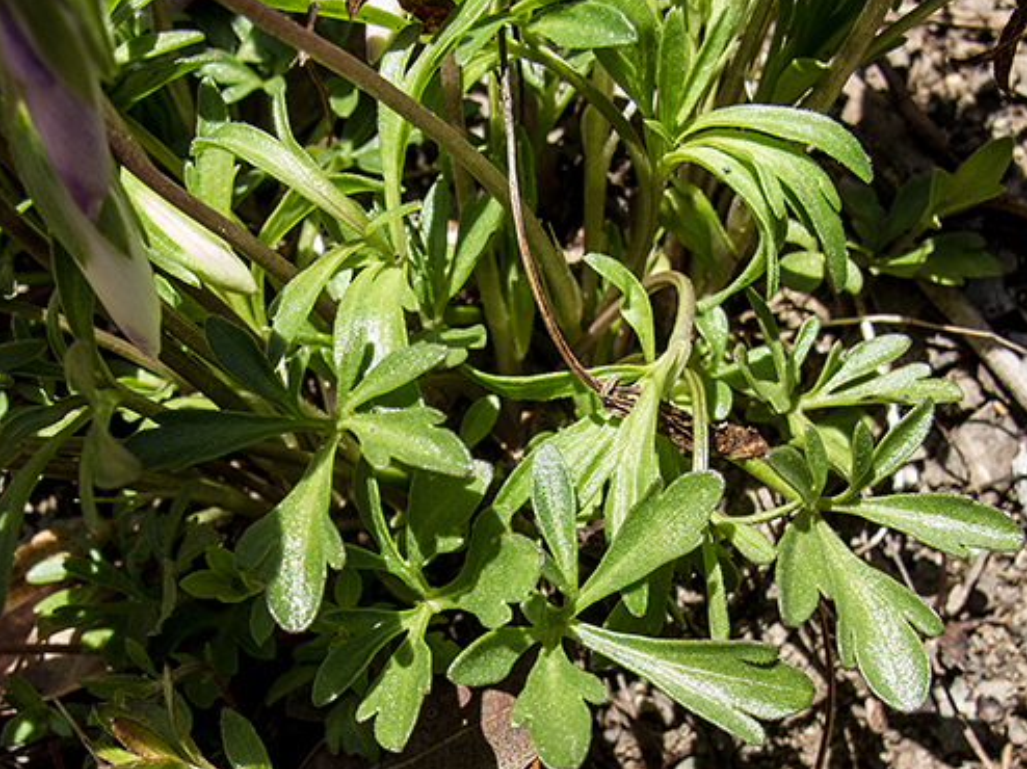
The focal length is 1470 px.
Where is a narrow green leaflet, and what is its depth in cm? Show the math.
Pixel: (712, 676)
Endpoints: (574, 632), (807, 705)
Apparent size = √((807 − 574)² + (705 − 632)²) = 244 px
True size ≈ 2.3 cm
Depth = focal length × true size / apparent size = 1470 × 2.3 / 244 = 13.9 cm
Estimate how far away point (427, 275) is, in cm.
16.2
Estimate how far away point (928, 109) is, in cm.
21.9
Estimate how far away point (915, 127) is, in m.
0.22
